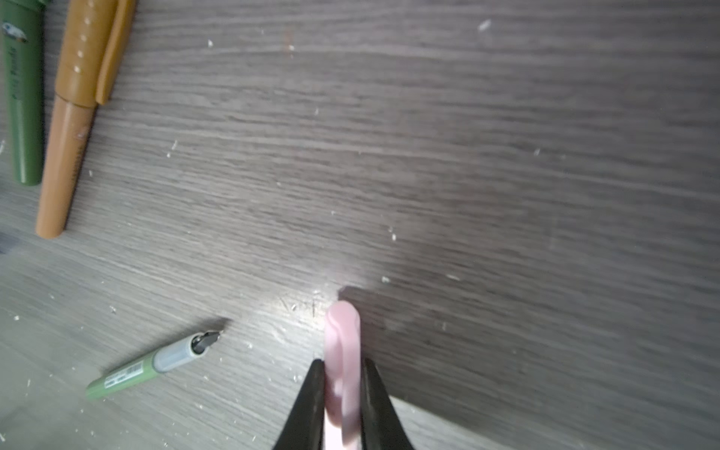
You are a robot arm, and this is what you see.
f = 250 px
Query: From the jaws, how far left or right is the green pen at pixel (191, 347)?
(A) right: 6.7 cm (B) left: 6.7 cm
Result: (B) left: 6.7 cm
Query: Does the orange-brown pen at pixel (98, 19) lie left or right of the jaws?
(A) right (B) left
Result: (B) left
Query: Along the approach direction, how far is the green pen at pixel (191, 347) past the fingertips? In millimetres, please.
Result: 17 mm.
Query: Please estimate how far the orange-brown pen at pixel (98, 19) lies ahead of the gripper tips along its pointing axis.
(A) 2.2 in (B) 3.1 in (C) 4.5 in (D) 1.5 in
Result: (A) 2.2 in
